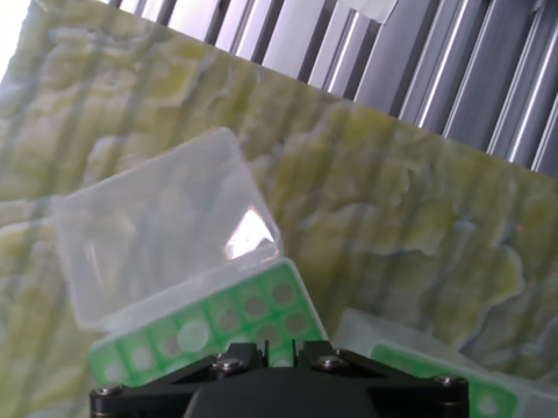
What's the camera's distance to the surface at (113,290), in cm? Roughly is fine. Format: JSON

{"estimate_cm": 42}

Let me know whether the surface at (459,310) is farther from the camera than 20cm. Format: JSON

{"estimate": true}

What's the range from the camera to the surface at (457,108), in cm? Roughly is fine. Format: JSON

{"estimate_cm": 43}

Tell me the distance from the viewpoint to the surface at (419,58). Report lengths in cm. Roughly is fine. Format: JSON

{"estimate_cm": 43}

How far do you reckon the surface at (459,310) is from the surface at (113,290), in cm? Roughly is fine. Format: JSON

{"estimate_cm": 28}

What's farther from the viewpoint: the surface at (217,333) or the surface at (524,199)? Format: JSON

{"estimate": "surface at (524,199)"}

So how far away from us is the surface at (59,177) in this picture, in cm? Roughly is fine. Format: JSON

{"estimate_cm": 42}

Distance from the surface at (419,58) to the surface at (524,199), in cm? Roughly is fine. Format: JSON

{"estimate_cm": 14}

